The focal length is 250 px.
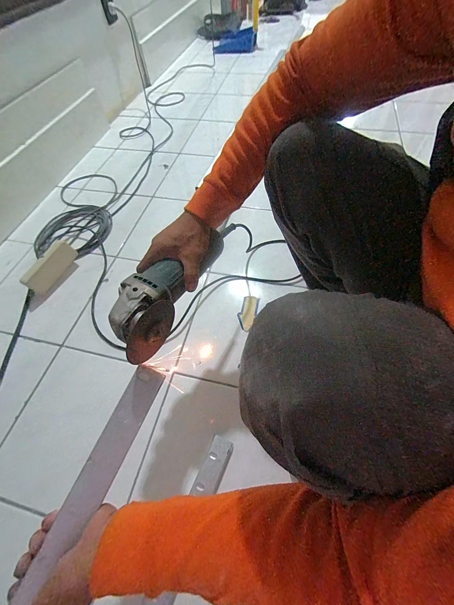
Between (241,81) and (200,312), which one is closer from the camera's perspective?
(200,312)

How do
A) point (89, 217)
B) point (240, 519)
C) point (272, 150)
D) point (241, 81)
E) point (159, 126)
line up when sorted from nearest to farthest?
1. point (240, 519)
2. point (272, 150)
3. point (89, 217)
4. point (159, 126)
5. point (241, 81)

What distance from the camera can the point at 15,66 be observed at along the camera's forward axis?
0.77 m

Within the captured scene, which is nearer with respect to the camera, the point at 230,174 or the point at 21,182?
the point at 230,174

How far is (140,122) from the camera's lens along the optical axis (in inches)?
46.74

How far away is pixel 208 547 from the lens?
233 mm

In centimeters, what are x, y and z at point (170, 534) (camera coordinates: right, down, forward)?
(-5.5, 22.4, 24.6)

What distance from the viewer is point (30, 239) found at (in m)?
0.83

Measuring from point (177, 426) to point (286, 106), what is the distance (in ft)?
1.90

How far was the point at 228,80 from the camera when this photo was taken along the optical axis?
4.594 ft

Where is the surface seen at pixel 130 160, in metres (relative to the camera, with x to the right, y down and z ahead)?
(-0.408, -0.601, 1.076)

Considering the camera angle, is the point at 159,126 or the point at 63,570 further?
the point at 159,126

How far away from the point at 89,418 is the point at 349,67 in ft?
2.32

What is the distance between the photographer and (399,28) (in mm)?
222

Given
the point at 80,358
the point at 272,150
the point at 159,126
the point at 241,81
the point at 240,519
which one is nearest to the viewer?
the point at 240,519

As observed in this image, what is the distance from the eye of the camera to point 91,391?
22.43 inches

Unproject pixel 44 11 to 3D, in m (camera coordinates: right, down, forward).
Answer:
(-0.578, -0.926, 0.809)

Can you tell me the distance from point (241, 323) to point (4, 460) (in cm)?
55.9

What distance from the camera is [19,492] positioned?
1.563 feet

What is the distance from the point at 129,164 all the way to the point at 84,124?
0.991ft

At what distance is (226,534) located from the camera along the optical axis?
0.774 feet

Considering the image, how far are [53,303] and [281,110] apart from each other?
721 mm

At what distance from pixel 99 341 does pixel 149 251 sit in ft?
1.24
